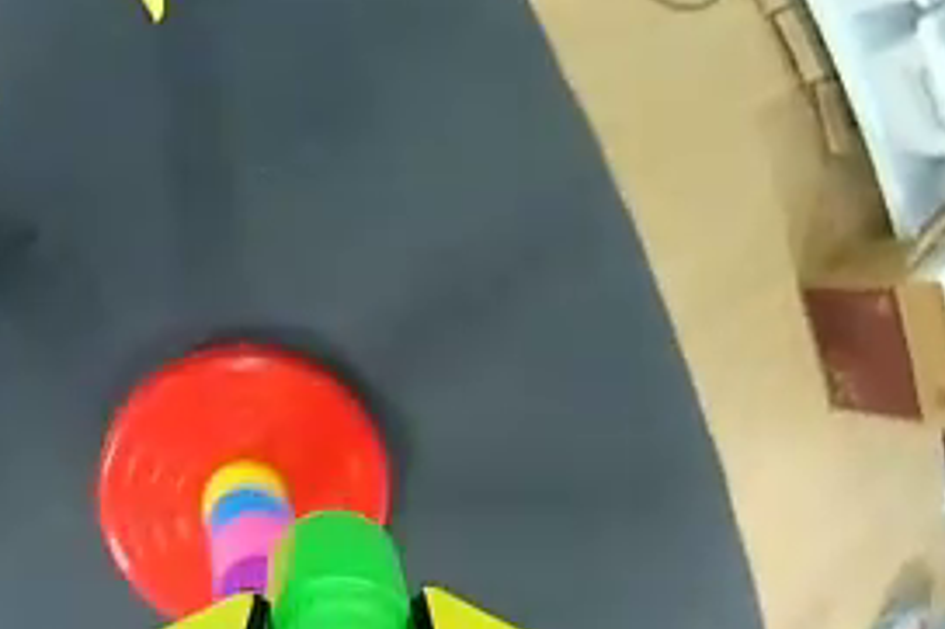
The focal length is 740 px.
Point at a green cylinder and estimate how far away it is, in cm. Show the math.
Position in the image: (342, 582)
Endpoints: (272, 622), (408, 622)
Apparent size = 408 - 272 = 136 px
Physical size ~ 2.1 cm
Distance = focal length * physical size / apparent size = 740 * 2.1 / 136 = 11.4 cm
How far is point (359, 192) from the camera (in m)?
0.434
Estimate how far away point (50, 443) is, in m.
0.405
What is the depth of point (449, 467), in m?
0.454
